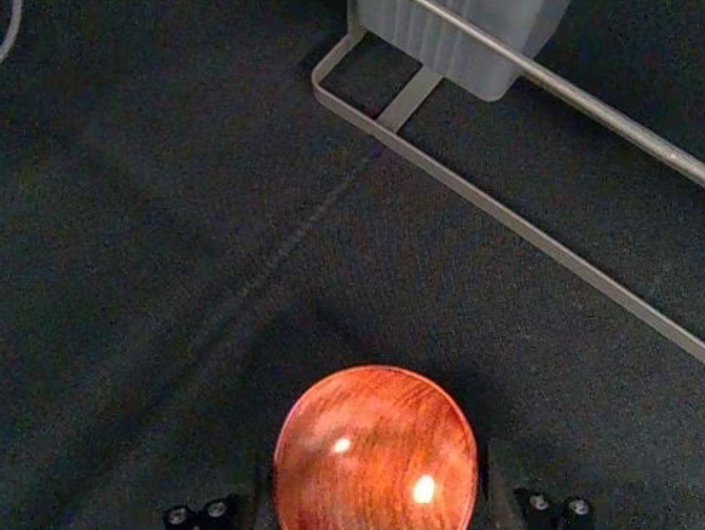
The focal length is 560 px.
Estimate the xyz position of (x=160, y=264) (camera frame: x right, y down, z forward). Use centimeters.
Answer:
(-7.5, 0.0, 21.7)

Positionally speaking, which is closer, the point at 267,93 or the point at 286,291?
the point at 286,291

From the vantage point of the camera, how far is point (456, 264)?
0.216 meters

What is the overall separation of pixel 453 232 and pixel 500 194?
26 mm

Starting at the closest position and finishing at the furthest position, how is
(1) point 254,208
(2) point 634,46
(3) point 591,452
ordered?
(3) point 591,452 → (1) point 254,208 → (2) point 634,46

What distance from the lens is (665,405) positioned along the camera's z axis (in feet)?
0.663

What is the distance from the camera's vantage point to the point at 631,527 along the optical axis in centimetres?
19.3

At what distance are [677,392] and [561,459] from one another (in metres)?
0.048

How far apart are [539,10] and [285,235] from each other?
4.69 inches

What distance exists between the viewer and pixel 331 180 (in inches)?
8.86

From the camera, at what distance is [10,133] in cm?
23.1

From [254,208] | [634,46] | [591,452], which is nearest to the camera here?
[591,452]

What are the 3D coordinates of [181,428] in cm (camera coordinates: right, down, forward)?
(-6.2, 5.9, 20.2)

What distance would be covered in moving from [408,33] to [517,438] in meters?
0.143

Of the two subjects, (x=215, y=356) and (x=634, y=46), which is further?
(x=634, y=46)

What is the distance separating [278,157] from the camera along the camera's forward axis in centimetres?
22.8

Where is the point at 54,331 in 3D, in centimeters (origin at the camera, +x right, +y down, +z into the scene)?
(-11.4, 2.5, 21.1)

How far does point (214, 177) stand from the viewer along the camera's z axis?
0.226 metres

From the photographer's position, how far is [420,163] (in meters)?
0.223

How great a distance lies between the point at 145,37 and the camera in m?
0.243

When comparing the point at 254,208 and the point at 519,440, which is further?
the point at 254,208

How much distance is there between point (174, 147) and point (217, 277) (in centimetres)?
5.9

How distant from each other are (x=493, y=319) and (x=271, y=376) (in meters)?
0.085
